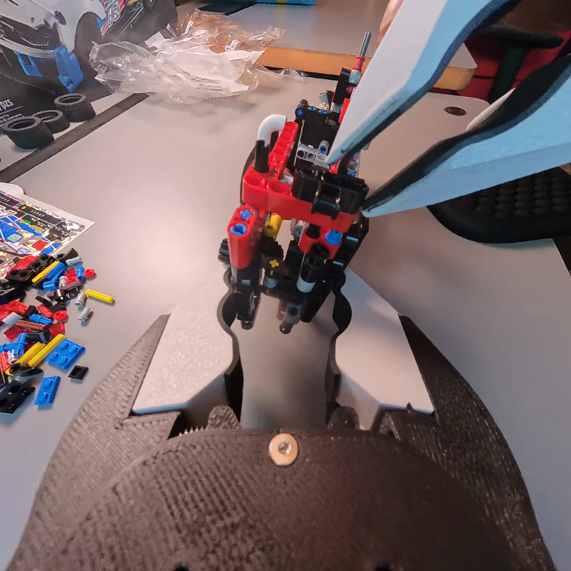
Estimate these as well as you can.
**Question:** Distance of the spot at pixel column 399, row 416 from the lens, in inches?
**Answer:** Around 2.4 in

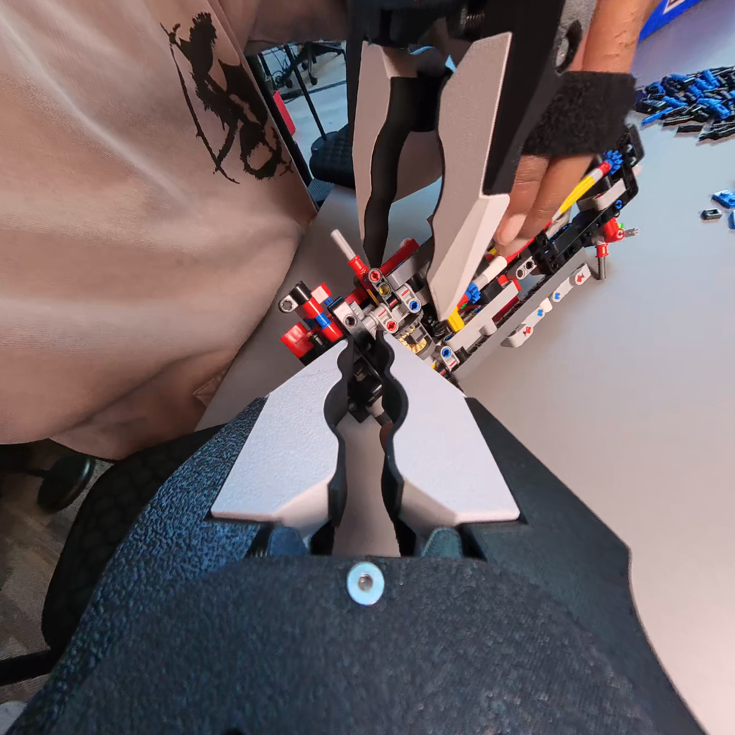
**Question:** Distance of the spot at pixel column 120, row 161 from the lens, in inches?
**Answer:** Around 8.4 in

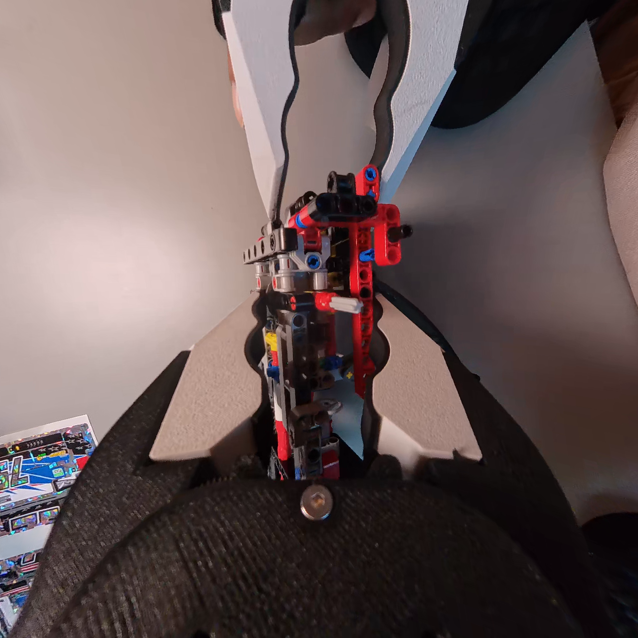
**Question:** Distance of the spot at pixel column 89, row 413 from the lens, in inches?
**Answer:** Around 9.3 in

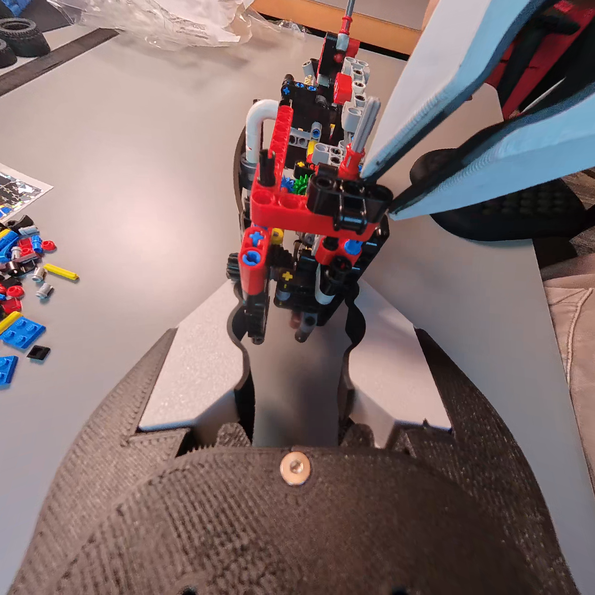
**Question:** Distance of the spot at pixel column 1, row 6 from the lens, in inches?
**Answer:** Around 11.8 in

